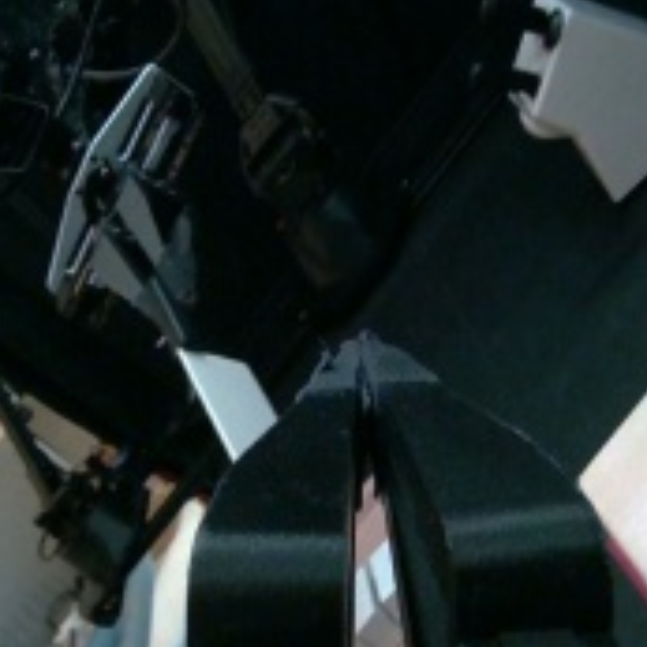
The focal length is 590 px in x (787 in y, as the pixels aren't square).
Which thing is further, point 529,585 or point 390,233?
point 390,233

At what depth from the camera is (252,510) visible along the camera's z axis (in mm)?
80

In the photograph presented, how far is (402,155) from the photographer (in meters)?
0.86

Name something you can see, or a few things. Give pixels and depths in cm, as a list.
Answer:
- white block (622, 76): 43.8 cm

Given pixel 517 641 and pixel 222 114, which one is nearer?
pixel 517 641

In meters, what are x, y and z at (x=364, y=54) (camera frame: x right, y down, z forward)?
(0.060, -0.296, 0.849)

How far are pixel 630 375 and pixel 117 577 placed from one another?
0.75 meters

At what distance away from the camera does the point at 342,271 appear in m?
0.75

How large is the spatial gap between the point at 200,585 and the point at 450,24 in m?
0.88

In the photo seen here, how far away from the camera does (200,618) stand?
7.2 cm

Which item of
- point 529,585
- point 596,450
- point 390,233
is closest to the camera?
point 529,585

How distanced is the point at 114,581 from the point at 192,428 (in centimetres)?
22.3

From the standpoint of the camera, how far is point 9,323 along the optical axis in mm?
920

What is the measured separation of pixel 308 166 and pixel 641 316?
1.431 ft

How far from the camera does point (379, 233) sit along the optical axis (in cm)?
73.7

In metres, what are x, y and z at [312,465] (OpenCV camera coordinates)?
(-0.002, 0.016, 0.090)

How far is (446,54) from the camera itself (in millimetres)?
867

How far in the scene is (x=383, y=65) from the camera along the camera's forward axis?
85.9 centimetres
